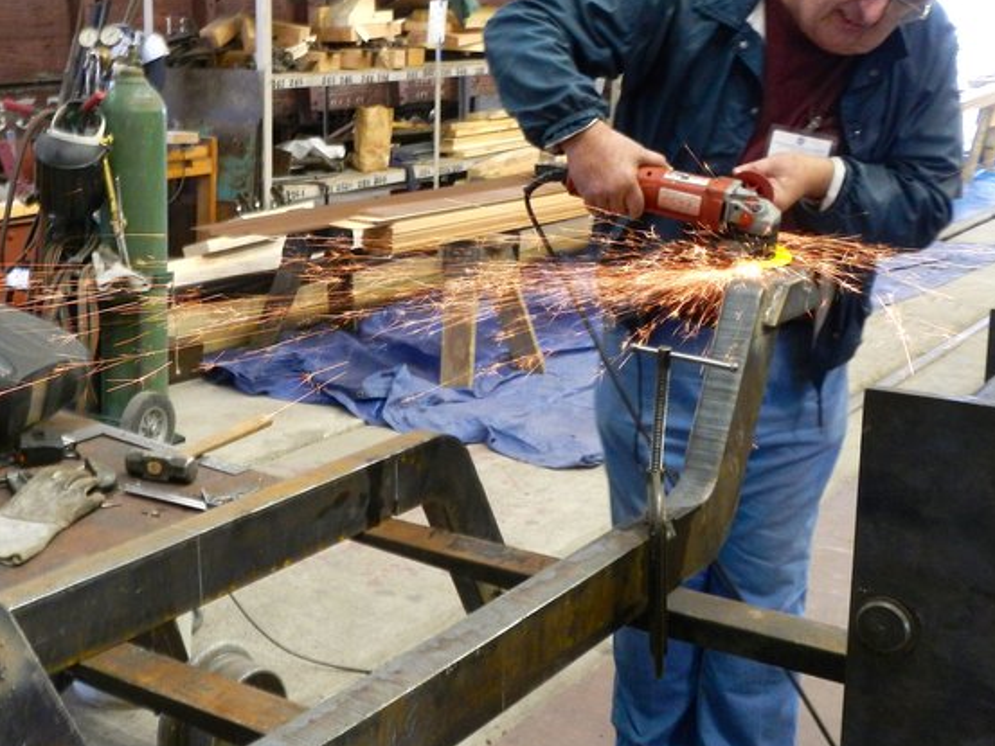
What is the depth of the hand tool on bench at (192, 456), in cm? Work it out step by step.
Endpoints: (124, 466), (273, 423)
Physical span ≈ 29.4 cm
Span in the image = √((273 − 124)² + (466 − 423)²) = 155 px
Focal length ≈ 1310 px
Distance = focal length × physical span / span in the image = 1310 × 29.4 / 155 = 248.5 cm
